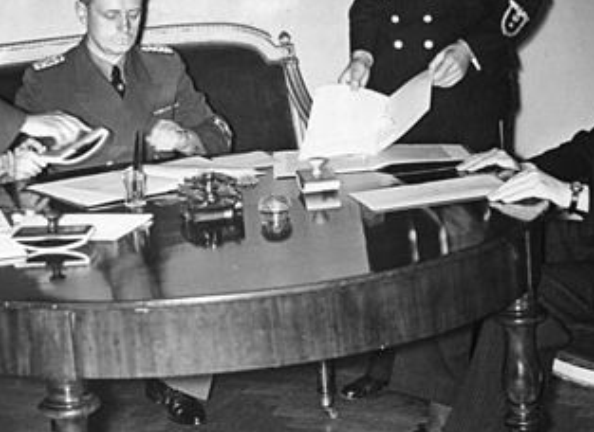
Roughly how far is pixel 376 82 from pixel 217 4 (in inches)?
36.5

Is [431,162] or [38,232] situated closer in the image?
[38,232]

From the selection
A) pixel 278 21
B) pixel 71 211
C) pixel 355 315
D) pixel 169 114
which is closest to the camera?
pixel 355 315

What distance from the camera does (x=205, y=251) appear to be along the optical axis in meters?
3.20

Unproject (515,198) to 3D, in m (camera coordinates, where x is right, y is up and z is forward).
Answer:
(0.54, 0.05, 3.54)

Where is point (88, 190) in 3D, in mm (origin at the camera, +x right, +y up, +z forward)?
(-571, 70, 3868)

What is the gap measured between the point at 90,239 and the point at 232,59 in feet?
7.76

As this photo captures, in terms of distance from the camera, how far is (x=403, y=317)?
301 cm

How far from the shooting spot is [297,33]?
585 cm

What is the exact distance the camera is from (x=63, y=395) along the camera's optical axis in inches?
117

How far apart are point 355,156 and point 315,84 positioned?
176cm

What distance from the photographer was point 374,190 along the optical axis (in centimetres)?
372

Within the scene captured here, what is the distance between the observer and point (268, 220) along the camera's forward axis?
344cm

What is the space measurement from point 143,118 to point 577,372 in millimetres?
1641

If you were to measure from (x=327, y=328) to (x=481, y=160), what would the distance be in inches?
45.4

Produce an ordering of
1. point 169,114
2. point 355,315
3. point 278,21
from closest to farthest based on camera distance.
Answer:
point 355,315
point 169,114
point 278,21

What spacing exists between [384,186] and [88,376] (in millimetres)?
1186

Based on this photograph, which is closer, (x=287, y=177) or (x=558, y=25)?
(x=287, y=177)

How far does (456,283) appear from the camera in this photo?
123 inches

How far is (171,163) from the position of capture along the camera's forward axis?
13.7 feet

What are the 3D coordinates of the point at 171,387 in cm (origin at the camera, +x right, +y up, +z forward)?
(-43, -58, 485)

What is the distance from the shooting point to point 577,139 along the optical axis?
4.49m

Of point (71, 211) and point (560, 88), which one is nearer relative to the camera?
point (71, 211)
